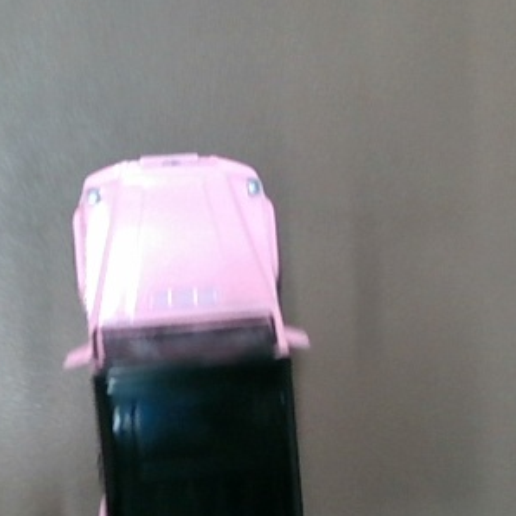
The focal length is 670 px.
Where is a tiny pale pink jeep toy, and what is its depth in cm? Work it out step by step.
Pixel: (189, 343)
Edge pixels: (100, 429), (295, 427)
Size in the image = sqrt((295 - 100)^2 + (429 - 427)^2) = 195 px
Physical size ≈ 4.1 cm
Depth = focal length * physical size / size in the image = 670 * 4.1 / 195 = 14.1 cm
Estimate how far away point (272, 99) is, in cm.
18.4
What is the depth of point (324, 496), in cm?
18.8
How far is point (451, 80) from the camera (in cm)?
19.0
